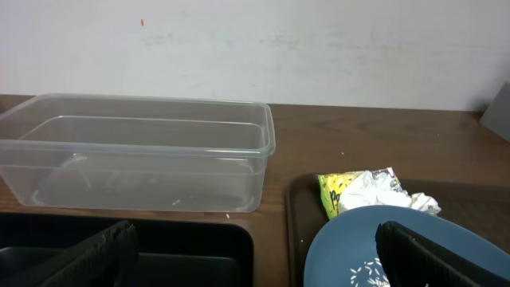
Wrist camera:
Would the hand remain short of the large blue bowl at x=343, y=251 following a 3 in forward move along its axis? Yes
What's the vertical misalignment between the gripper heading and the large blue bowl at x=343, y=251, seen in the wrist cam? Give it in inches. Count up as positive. -5.4
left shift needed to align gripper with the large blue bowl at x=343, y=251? No
